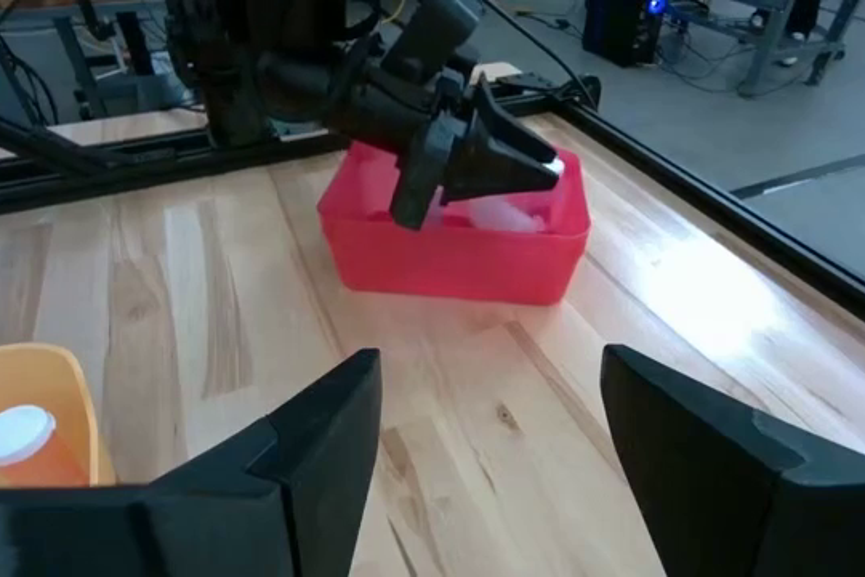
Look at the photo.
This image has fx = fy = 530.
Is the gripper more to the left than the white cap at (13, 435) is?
no
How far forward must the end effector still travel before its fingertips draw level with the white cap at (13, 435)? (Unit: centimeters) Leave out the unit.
8.8
